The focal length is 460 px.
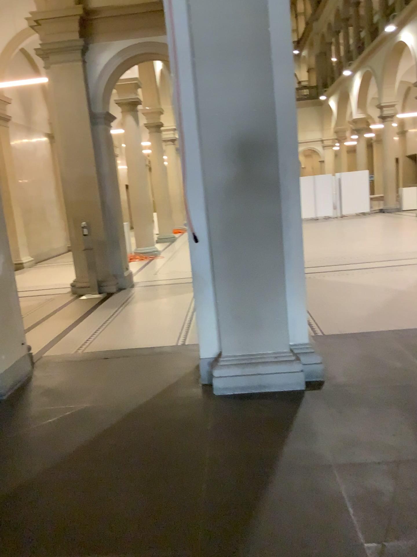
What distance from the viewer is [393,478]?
2432mm

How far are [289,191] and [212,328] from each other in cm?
124

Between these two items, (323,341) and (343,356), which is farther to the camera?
(323,341)

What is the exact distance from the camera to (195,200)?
3590mm

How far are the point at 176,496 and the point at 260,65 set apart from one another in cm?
286

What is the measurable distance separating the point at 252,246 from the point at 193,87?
4.13 ft

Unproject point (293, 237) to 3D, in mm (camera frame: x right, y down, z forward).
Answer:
(680, -279, 3672)

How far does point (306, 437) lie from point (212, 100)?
7.89 feet

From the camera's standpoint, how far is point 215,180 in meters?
3.47

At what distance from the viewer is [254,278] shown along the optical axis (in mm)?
3574

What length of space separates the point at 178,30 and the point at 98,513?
10.6 feet

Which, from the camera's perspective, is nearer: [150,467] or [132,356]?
[150,467]

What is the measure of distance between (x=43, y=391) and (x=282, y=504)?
247 centimetres

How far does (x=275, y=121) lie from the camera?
11.3ft

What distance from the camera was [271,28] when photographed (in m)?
3.28

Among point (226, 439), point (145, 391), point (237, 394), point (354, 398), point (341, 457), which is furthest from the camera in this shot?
point (145, 391)

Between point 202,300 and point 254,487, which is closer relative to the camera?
point 254,487

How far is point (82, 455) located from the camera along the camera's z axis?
2.93 m

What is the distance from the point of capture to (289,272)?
367 cm

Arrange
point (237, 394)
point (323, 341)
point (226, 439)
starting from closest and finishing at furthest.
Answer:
point (226, 439) → point (237, 394) → point (323, 341)

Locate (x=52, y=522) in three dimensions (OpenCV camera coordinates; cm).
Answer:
(-79, 126, 234)

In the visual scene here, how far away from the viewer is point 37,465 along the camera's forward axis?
9.34 ft

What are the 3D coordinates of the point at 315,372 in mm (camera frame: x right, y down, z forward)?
(857, 795, 3691)
